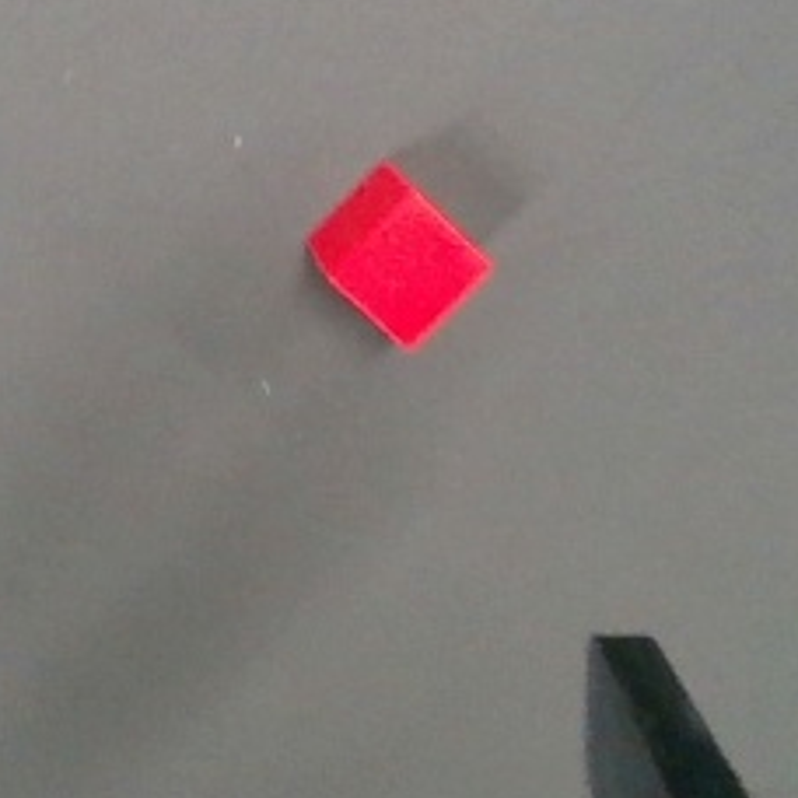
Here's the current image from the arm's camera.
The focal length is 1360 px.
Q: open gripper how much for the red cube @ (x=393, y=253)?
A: 4.4 centimetres
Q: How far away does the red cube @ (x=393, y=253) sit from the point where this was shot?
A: 38.3 centimetres
